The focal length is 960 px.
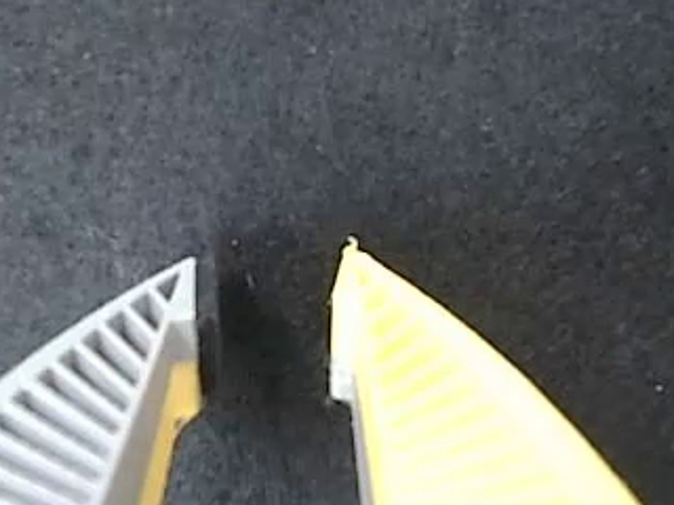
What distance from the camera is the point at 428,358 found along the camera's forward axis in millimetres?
100

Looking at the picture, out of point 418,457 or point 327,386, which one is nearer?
point 418,457

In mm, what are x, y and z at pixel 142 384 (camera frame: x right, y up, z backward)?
(-20, -13, -99)

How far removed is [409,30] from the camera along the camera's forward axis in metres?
0.118

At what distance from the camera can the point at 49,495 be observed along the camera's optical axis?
84 millimetres

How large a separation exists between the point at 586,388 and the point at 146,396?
0.058 metres

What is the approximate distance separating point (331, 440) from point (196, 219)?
0.034 m

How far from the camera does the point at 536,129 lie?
120 mm

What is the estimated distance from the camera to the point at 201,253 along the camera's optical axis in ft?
0.408

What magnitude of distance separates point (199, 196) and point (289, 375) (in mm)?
26

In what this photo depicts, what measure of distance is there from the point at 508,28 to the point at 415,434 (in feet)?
0.175

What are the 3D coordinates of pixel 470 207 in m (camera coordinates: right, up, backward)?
(0.017, 0.006, -0.122)

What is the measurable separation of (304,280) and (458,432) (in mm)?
39

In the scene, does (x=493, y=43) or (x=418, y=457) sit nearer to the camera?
(x=418, y=457)

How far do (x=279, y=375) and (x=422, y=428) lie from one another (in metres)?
0.039

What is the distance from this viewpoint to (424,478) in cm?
8.6

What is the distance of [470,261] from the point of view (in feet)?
0.406

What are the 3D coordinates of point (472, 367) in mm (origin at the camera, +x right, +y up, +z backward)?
(13, -11, -98)

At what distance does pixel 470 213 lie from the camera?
0.402 ft

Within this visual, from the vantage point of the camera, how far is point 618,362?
0.126 m
